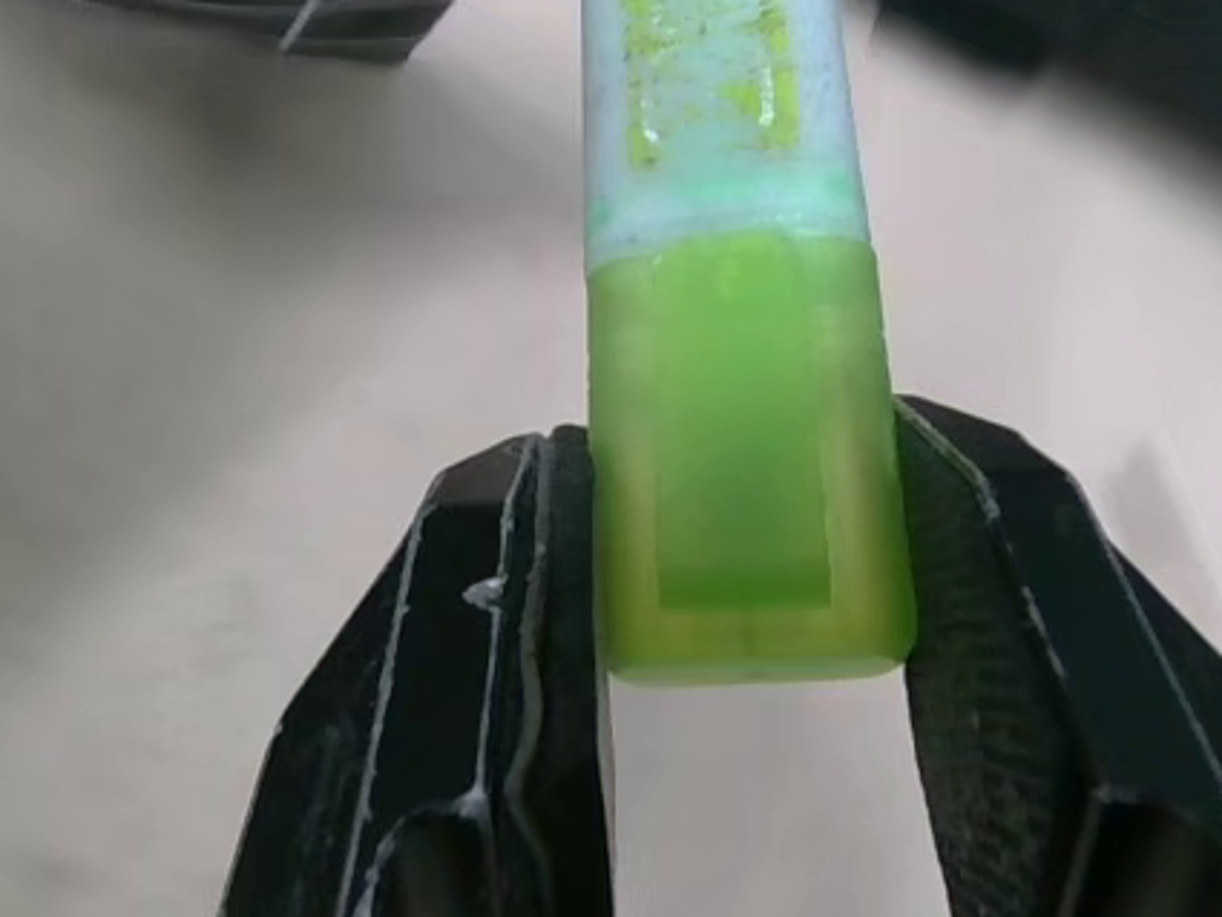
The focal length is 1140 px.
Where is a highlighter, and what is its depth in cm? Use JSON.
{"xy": [731, 366], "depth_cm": 8.9}
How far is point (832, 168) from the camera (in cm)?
9.7
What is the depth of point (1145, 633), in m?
0.064
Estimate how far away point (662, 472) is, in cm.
8.7
